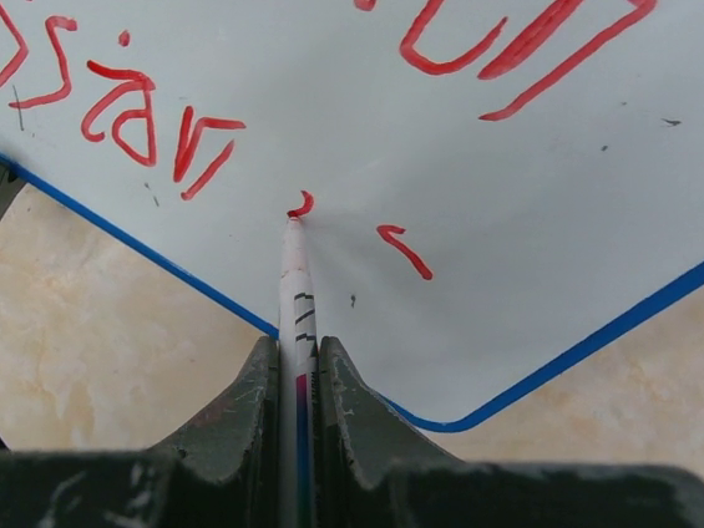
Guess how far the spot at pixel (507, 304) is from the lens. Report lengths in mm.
178 millimeters
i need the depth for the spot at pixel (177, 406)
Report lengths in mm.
269 millimeters
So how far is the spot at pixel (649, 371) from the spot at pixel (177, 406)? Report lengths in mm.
246 millimeters
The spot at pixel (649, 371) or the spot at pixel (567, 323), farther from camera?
The spot at pixel (649, 371)
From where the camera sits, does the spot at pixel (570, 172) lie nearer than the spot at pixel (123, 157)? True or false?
True
